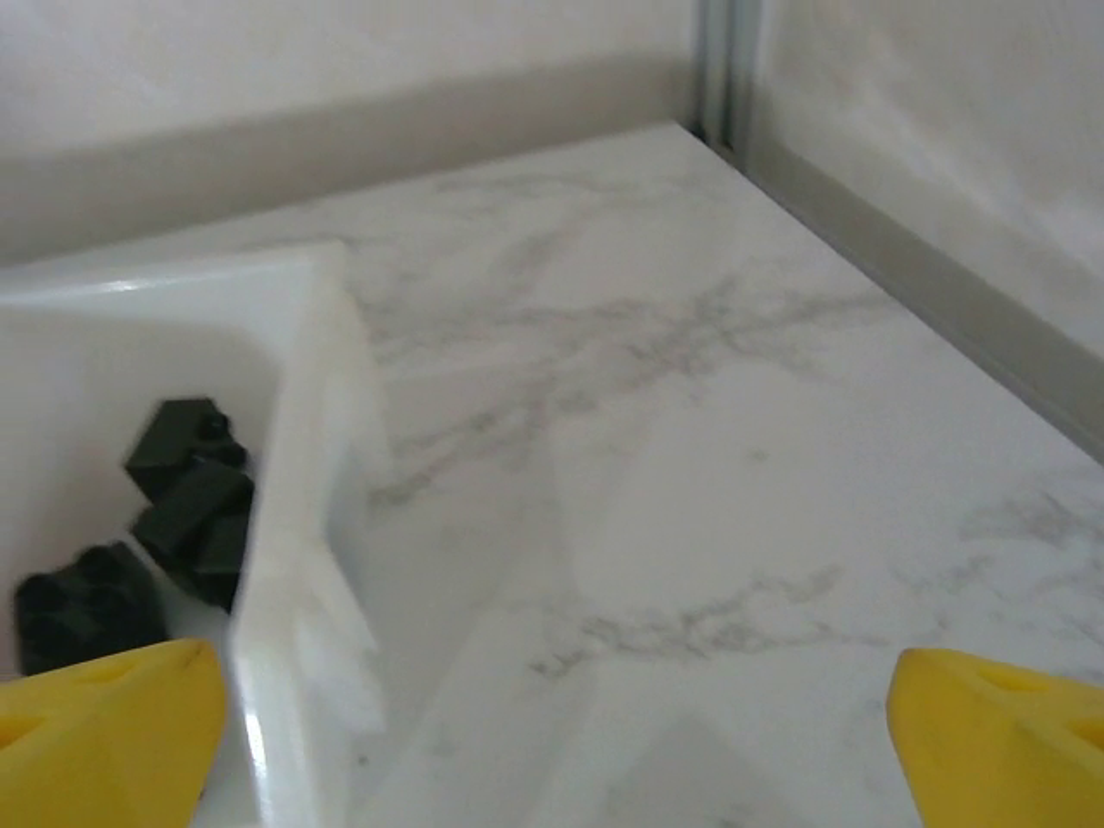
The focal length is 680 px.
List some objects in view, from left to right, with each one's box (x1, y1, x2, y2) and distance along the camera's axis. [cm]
white plastic bin: [0, 245, 390, 828]; 23.0 cm
black plastic block: [14, 543, 167, 676]; 19.4 cm
black plastic block: [124, 398, 248, 500]; 22.5 cm
black plastic block: [131, 462, 254, 611]; 19.6 cm

